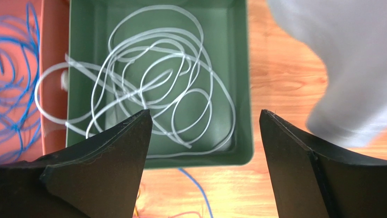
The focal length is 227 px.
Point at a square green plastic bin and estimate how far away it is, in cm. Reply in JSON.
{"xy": [224, 44], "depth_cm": 29.9}
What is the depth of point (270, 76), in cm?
30.3
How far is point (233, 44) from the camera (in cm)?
29.1
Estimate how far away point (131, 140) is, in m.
0.11
